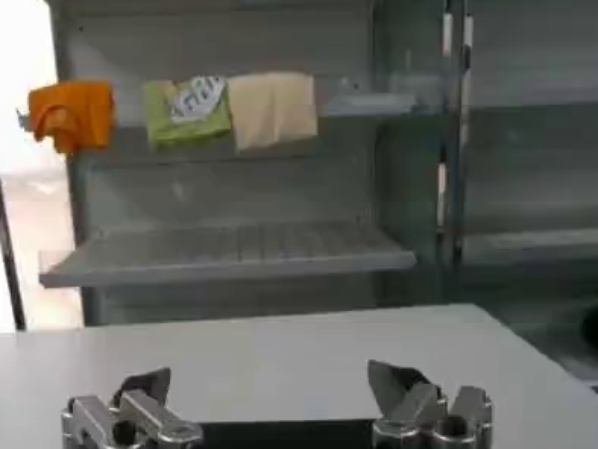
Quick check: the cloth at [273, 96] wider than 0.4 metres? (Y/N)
N.
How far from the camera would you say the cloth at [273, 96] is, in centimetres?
111.3
